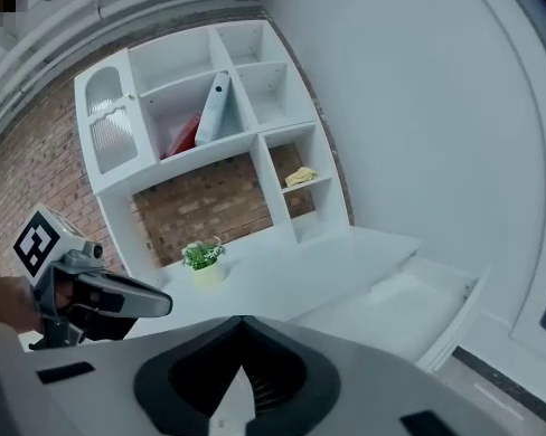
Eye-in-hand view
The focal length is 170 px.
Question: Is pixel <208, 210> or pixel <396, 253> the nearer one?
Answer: Pixel <396, 253>

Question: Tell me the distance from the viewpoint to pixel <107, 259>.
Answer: ~709 mm

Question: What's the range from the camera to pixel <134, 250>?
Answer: ~602 mm

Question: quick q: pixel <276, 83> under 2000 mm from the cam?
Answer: Yes

